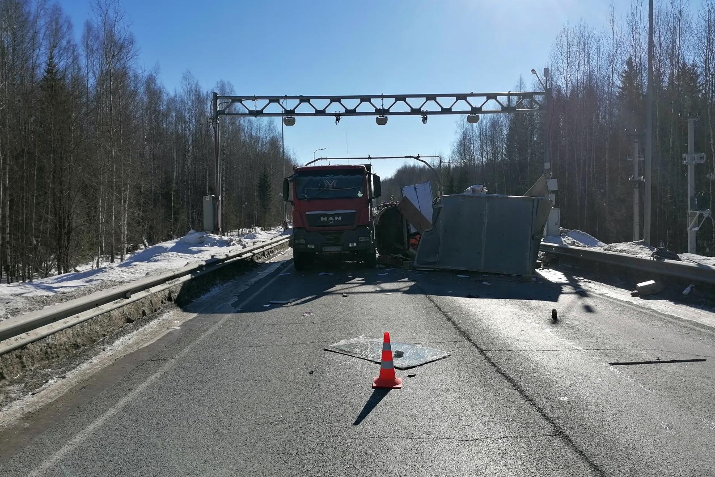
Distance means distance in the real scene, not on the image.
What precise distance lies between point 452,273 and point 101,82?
80.7 ft

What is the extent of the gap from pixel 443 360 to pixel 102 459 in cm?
374

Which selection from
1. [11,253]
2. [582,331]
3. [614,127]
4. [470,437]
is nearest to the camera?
[470,437]

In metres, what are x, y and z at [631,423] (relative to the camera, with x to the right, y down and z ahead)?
(2.16, 1.46, 4.26)

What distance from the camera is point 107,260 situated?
33375 mm

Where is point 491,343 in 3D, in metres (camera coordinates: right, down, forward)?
(1.76, 1.38, 7.13)

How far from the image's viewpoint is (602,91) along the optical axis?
48594 mm

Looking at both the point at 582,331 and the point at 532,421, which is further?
the point at 582,331

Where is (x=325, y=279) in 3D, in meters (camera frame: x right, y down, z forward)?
(-0.88, 1.15, 15.05)

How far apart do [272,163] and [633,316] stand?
7319 cm

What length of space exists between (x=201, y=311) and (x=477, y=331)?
17.6ft

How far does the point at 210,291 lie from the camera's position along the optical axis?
13.2 metres

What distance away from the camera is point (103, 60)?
30250 mm

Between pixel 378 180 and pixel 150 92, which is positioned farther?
pixel 150 92

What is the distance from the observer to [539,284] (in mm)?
13727

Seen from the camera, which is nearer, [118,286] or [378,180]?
[118,286]

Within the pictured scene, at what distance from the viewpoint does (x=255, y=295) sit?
12.3 m

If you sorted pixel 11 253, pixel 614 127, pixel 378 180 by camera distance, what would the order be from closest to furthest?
pixel 378 180 < pixel 11 253 < pixel 614 127

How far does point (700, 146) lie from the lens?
4006 centimetres

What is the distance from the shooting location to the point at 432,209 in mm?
16922

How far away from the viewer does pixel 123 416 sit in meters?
4.64

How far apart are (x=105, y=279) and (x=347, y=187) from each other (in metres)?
7.42

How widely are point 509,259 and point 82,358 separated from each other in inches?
444
